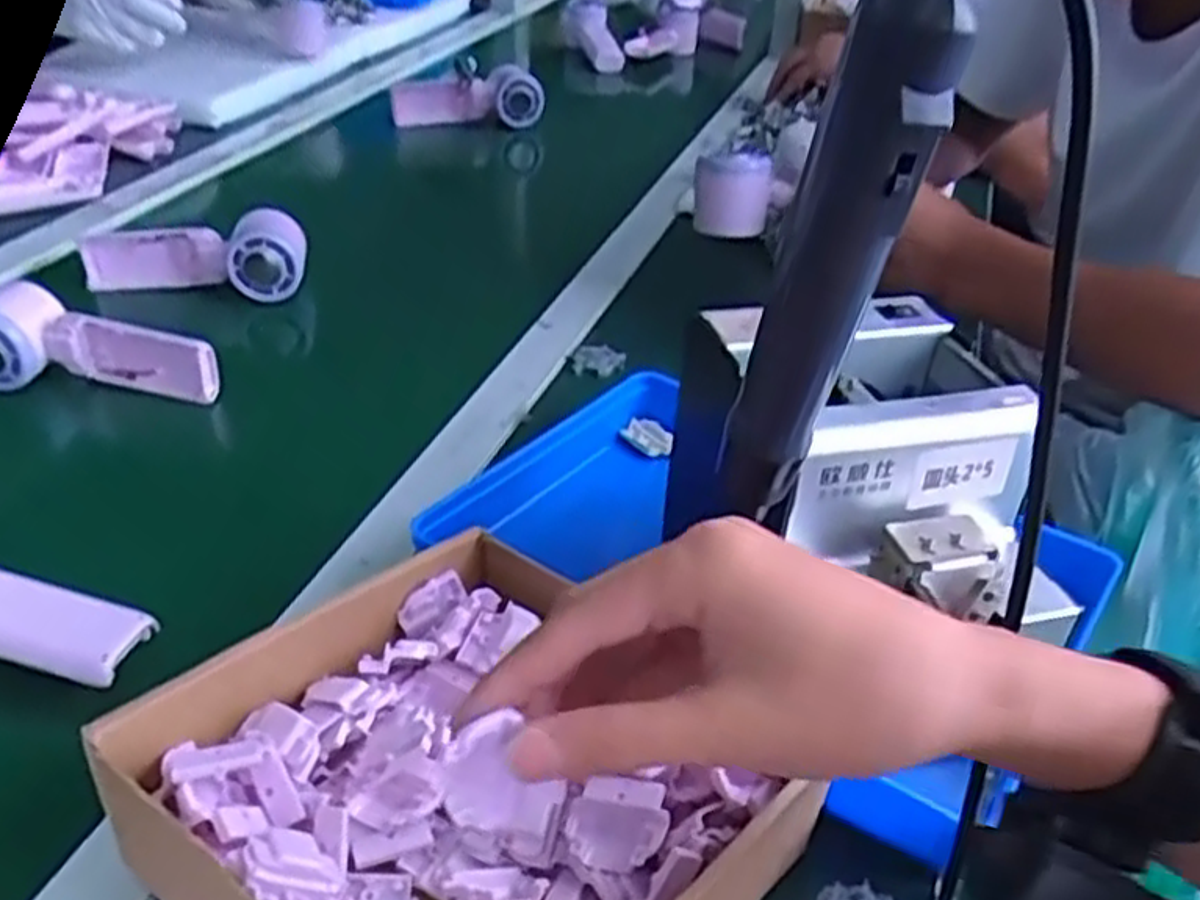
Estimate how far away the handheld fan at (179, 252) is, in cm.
79.3
